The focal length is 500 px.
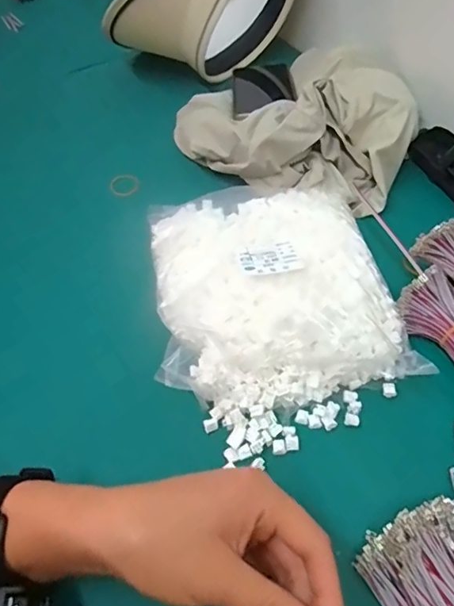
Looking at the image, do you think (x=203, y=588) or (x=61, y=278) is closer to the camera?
(x=203, y=588)

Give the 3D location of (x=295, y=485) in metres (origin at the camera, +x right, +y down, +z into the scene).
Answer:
(0.050, 0.130, 0.378)

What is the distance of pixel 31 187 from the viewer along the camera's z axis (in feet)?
2.75

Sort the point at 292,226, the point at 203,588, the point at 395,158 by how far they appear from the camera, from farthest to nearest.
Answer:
the point at 395,158, the point at 292,226, the point at 203,588

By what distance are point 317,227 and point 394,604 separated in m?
0.27

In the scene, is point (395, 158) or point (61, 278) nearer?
point (395, 158)

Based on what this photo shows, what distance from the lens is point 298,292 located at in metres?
0.40

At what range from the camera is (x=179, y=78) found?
0.72 meters

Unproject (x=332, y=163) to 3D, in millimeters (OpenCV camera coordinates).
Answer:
(108, -143, 503)

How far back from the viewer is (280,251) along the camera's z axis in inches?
16.39

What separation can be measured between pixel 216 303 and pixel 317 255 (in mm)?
95

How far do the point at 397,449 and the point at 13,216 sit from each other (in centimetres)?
72.9

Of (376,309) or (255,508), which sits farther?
(376,309)

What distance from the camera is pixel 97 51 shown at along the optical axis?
0.67 metres

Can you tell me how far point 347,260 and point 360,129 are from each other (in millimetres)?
173

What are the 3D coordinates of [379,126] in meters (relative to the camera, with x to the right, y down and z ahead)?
(0.158, -0.182, 0.503)

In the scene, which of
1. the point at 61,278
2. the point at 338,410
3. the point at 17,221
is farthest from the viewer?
the point at 61,278

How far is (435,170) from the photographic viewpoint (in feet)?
1.73

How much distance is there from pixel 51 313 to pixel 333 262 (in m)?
0.73

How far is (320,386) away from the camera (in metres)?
0.39

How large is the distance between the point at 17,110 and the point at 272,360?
624mm

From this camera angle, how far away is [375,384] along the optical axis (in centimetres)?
40.7

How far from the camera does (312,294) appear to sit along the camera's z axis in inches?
15.62
